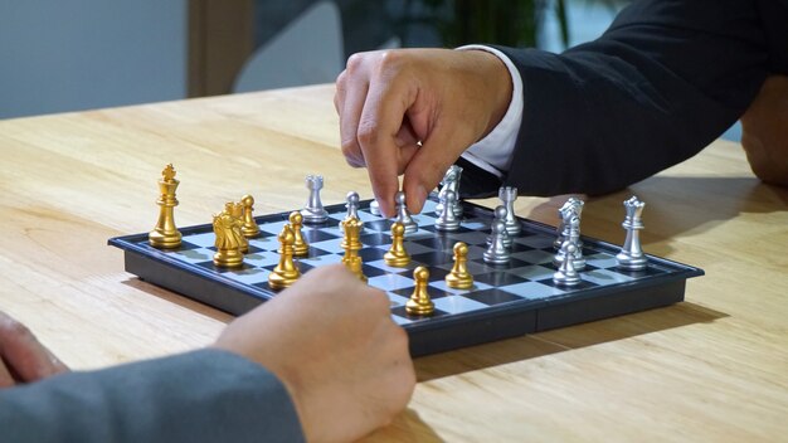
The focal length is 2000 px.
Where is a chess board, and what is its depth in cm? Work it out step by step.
Position in the image: (457, 311)
Edge pixels: (110, 241), (684, 291)
Size in pixels = √((684 − 110)² + (291 − 241)²) = 576 px
Physical size ≈ 34.4 cm
Distance from the camera = focal length × physical size / size in pixels = 2000 × 34.4 / 576 = 119.4 cm
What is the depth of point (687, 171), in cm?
163.1
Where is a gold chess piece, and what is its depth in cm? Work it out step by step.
Position in the image: (166, 213)
Edge pixels: (164, 248), (170, 164)
Size in pixels = √((170 − 164)² + (248 − 164)²) = 84 px
Physical size ≈ 5.2 cm
Distance from the camera = focal length × physical size / size in pixels = 2000 × 5.2 / 84 = 123.8 cm
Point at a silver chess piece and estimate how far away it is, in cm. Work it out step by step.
Position in the image: (633, 237)
Edge pixels: (631, 269), (635, 196)
Size in pixels = √((635 − 631)² + (269 − 196)²) = 73 px
Physical size ≈ 4.5 cm
Distance from the camera = focal length × physical size / size in pixels = 2000 × 4.5 / 73 = 123.3 cm
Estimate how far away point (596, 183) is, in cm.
147.1
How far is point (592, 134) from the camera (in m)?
1.439
